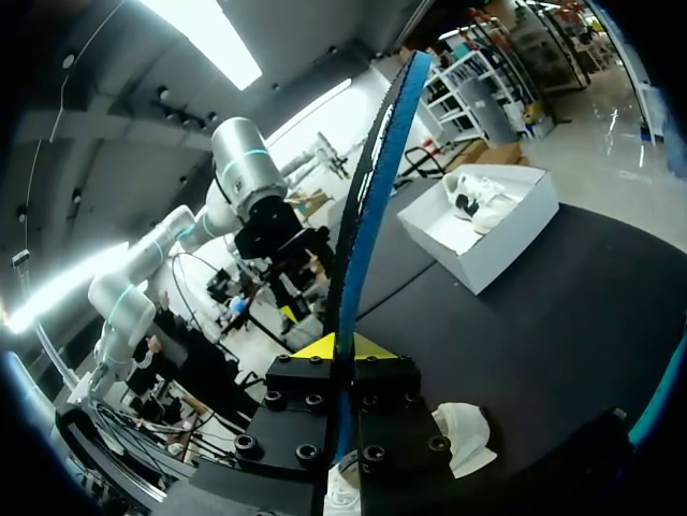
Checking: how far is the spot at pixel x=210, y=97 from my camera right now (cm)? 240.4 centimeters
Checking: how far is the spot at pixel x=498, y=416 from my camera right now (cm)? 18.1 centimeters
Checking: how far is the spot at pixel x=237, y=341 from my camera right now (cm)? 387.4 centimeters
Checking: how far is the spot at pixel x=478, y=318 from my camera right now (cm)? 33.2 centimeters
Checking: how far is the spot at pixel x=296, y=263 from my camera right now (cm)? 34.6 centimeters
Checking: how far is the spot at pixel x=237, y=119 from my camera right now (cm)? 34.1 centimeters
